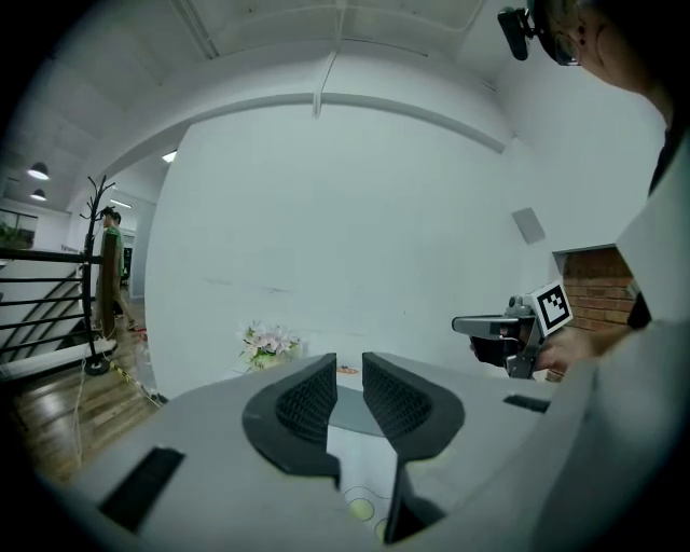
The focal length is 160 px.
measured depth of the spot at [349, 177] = 0.682 metres.
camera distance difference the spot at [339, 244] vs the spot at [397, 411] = 0.618 metres.
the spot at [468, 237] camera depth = 0.689 metres.
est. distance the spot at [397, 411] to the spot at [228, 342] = 0.884 metres.
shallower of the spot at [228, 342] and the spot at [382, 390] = The spot at [382, 390].
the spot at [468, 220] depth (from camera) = 0.690 metres.
